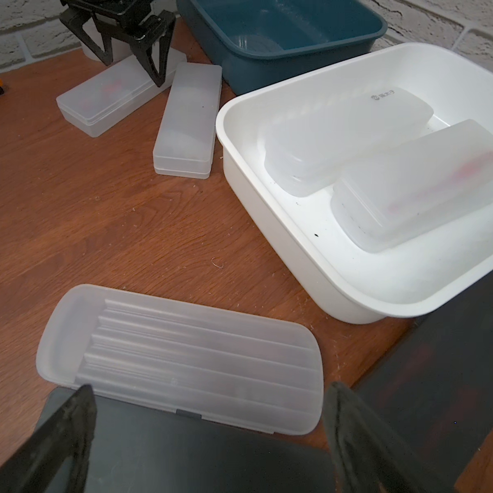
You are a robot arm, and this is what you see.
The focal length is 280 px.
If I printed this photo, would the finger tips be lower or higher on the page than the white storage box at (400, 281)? lower
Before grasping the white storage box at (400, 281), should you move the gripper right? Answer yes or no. yes
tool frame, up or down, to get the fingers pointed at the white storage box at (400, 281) down
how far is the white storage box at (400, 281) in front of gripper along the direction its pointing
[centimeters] about 16.2 cm
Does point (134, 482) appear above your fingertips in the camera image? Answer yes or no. no
